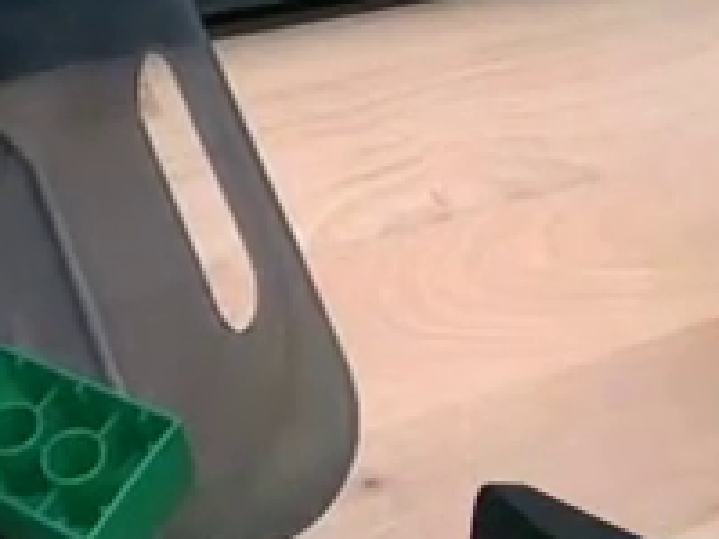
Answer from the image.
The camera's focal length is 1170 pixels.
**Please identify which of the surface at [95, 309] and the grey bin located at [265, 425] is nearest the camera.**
The grey bin located at [265, 425]

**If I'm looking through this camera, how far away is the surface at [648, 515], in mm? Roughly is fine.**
308 millimeters

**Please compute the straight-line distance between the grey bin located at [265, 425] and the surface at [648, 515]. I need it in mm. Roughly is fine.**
132 millimeters

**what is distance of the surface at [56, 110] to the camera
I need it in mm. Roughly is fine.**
274 millimeters

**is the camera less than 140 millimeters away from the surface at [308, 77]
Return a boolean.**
False

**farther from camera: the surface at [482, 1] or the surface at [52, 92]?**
The surface at [482, 1]

